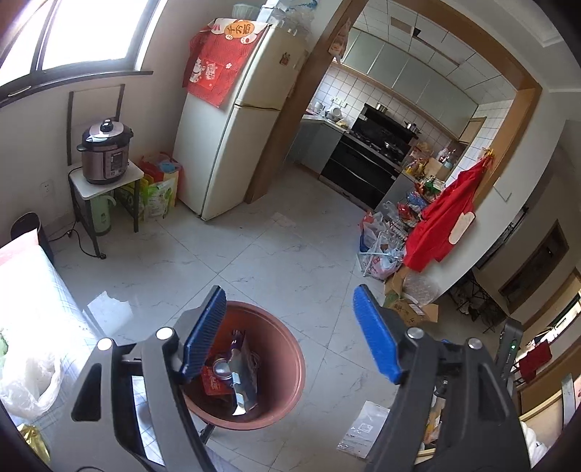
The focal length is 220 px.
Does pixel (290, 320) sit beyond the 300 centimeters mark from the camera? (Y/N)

N

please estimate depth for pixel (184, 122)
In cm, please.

The depth is 123.7 centimeters.

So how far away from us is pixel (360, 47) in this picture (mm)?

Maybe 2174 millimeters.

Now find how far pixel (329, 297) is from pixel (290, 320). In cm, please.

Roughly 40.2 centimeters in a straight line.

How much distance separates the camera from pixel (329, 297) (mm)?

It's roughly 1553 millimeters from the lens.

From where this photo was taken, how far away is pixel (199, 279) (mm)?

Pixel (199, 279) sits about 1205 millimeters away.

